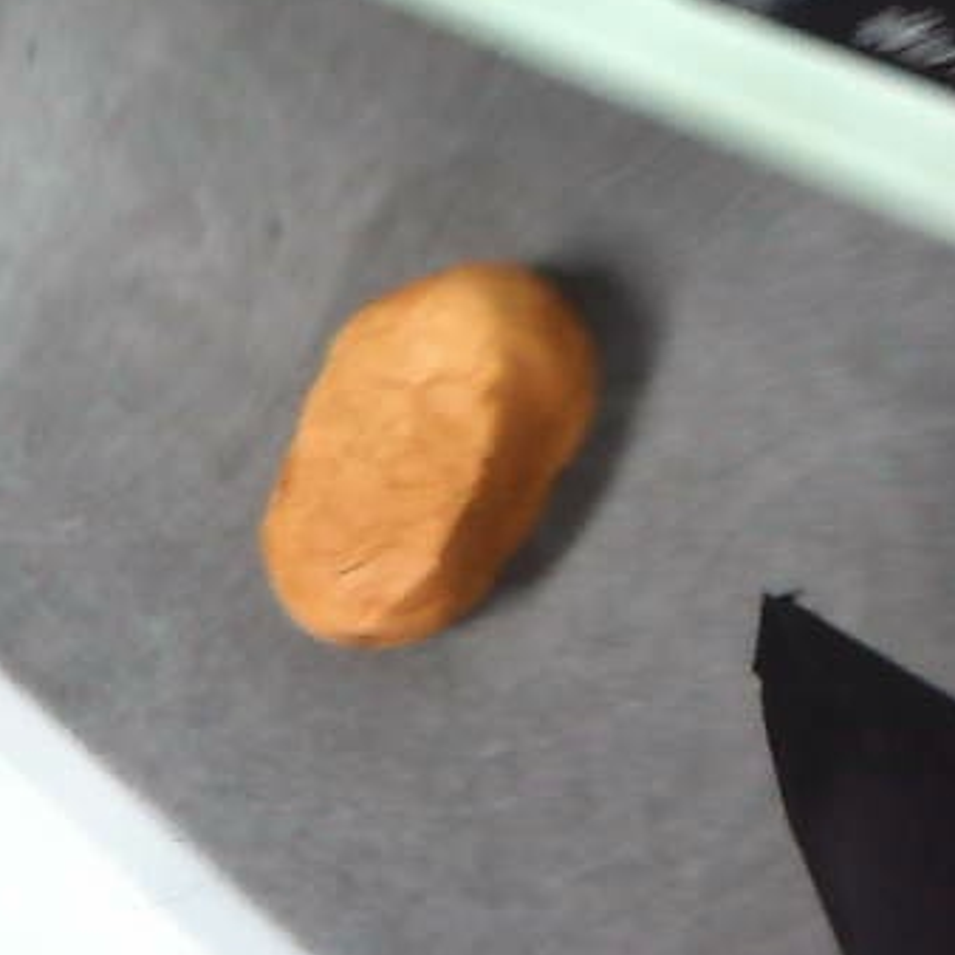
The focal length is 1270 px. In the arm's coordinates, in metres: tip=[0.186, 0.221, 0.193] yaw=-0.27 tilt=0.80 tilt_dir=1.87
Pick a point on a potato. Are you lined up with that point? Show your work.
Potato: at (445, 413)
Spot straight below the gripper: (750, 683)
Gap right in the image: about -0.046 m
Gap up in the image: about 0.053 m
Image right, in the arm's axes = (cos(yaw), sin(yaw)) = (cos(-0.27), sin(-0.27)) = (0.964, -0.267)
Image up, in the arm's axes = (-sin(yaw), cos(yaw)) = (0.267, 0.964)
Move = gap right * image right + gap up * image up = -0.046 * (0.964, -0.267) + 0.053 * (0.267, 0.964) = (-0.030, 0.063) m
Goal = tip + move = (0.186, 0.221) + (-0.030, 0.063) = (0.156, 0.284) m
Length of the move = sqrt((-0.030)^2 + 0.063^2) = 0.070 m
Lined up (within 0.02 m)? 0.070 >= 0.02, so no
